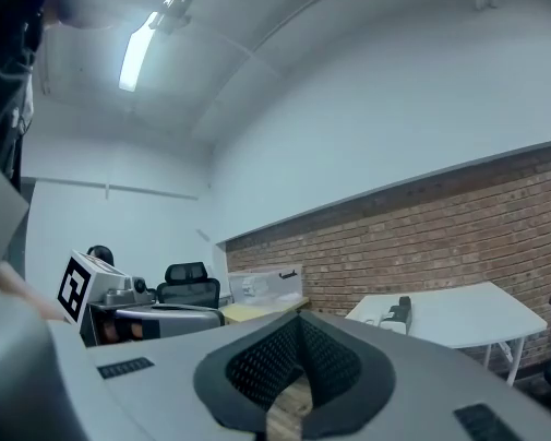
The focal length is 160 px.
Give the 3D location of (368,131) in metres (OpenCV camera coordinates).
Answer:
(0.596, -0.609, 0.932)

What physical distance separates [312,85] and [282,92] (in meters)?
0.436

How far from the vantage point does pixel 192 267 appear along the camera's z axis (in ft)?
4.428

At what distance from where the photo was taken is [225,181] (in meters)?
2.263

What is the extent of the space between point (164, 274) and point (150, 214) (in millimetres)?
793

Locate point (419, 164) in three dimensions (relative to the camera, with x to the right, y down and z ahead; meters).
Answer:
(0.786, -0.336, 0.699)

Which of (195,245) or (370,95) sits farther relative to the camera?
(195,245)

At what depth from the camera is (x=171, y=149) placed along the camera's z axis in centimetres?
230.7

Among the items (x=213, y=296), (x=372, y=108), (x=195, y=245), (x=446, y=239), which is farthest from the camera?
(x=195, y=245)

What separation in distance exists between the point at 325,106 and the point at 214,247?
2185 mm

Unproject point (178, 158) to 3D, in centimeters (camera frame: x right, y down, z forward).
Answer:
(-149.9, -95.2, 235.8)

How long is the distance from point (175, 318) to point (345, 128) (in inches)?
52.59

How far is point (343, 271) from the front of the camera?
3.666 feet

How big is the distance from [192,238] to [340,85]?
246.5cm

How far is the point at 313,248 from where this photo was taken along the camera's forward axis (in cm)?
133.0

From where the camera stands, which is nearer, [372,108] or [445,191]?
[445,191]

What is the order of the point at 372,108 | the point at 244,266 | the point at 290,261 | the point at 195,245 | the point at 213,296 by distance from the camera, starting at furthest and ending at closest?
the point at 195,245, the point at 244,266, the point at 290,261, the point at 213,296, the point at 372,108

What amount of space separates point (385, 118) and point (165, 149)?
277.3 centimetres

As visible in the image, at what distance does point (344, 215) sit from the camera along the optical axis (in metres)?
1.160

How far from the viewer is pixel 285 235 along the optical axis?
1.579m

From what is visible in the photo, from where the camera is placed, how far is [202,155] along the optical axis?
103.73 inches

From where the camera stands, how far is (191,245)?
2.235 meters

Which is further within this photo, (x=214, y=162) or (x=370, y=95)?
(x=214, y=162)
